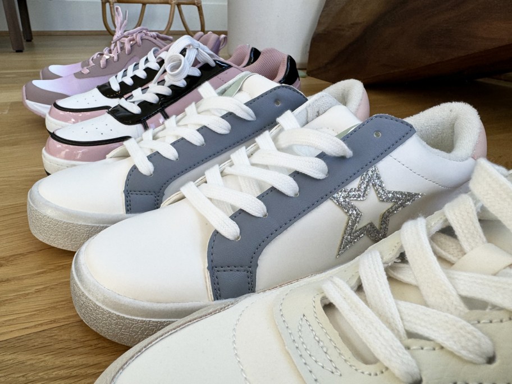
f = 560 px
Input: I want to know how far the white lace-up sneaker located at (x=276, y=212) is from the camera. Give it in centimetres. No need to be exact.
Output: 29 centimetres.
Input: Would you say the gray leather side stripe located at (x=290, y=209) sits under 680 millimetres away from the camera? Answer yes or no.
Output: Yes.
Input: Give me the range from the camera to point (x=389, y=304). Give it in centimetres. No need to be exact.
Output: 23 centimetres.
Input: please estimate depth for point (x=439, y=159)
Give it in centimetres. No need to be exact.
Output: 29 centimetres.
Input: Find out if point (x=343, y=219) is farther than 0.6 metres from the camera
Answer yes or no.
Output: No.
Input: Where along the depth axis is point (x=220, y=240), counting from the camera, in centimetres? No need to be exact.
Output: 28 centimetres.
